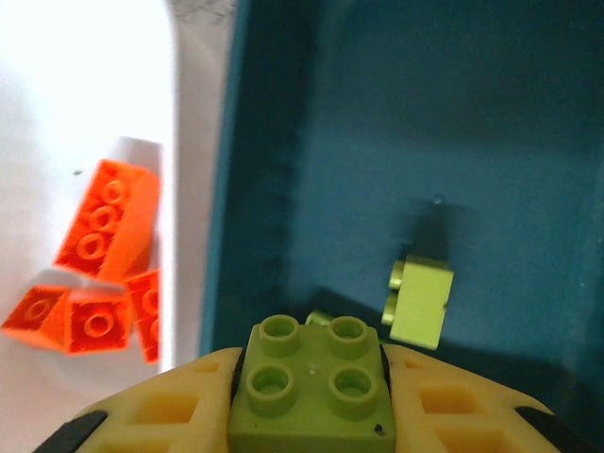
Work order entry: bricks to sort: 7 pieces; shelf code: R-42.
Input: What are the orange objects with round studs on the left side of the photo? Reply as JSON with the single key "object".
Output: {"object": "toy building bricks"}
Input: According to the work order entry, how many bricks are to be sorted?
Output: The work order lists 7 pieces to sort.
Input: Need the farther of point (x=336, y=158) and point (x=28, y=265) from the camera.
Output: point (x=28, y=265)
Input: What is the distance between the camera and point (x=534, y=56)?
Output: 158mm
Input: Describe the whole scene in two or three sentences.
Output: A yellow gripper holds a green toy brick with four visible studs over a dark teal container. Another green brick lies on the container's floor, with part of one more showing behind the held brick. To the left, a white container holds several orange bricks.
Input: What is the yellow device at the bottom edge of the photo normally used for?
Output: It is a gripper, used for grasping and holding objects.
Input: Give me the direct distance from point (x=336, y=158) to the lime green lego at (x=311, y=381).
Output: 132mm
